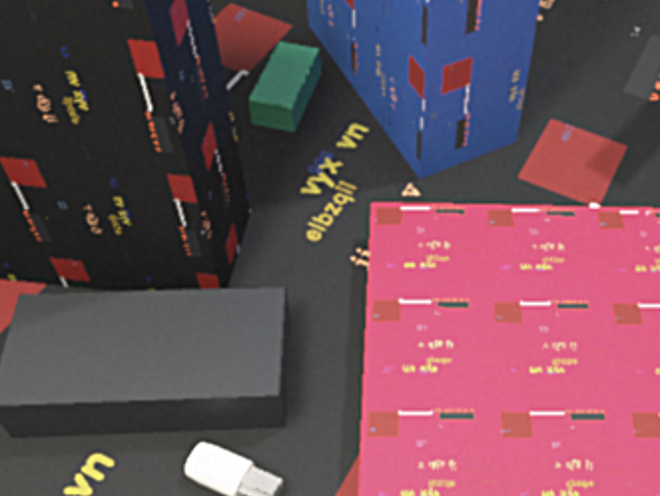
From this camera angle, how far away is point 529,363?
0.379 metres

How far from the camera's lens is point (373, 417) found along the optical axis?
1.210 ft

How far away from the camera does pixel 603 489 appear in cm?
34.3

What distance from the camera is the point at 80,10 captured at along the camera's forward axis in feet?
0.992

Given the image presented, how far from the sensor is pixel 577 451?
0.353m

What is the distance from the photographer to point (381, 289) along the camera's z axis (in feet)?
1.337

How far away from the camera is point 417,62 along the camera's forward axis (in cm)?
42.3

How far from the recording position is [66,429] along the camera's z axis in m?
0.395

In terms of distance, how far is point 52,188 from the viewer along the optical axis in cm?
38.6
